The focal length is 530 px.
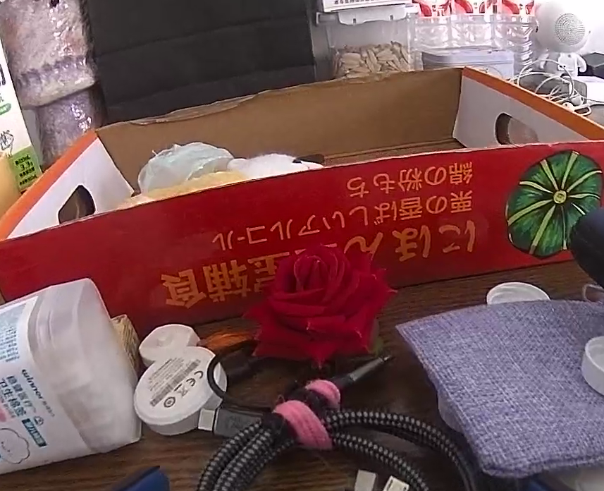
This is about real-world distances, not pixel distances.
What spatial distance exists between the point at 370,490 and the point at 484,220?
0.154 meters

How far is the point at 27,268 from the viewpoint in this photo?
232mm

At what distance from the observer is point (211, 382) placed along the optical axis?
7.55 inches

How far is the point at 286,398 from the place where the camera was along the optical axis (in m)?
0.175

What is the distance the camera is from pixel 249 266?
9.66 inches

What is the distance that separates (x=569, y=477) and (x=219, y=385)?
133mm

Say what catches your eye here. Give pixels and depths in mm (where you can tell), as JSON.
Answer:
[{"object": "cotton-swab tub", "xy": [17, 376], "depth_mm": 161}, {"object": "coiled braided cable", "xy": [411, 432]}, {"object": "round white charger", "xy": [175, 393], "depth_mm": 199}, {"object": "red rose", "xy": [320, 305], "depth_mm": 200}, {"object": "purple cloth pouch", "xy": [510, 376], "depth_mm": 161}, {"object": "box", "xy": [341, 235], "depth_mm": 243}]

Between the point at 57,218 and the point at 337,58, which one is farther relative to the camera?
the point at 337,58

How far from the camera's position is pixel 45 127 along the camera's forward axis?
0.610 meters

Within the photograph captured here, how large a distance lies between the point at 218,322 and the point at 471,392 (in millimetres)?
140

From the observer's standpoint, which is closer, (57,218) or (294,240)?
(294,240)

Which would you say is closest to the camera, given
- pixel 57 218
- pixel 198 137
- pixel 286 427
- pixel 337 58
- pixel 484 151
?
pixel 286 427

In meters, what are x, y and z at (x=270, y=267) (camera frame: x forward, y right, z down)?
(0.247, -0.015, 0.010)

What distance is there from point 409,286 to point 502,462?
0.459ft

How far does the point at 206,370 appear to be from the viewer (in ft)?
0.654

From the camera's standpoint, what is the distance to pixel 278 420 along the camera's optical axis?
0.163 meters

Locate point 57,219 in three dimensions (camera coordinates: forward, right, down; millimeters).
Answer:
(308, -154, -21)

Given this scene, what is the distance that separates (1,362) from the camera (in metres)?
0.159
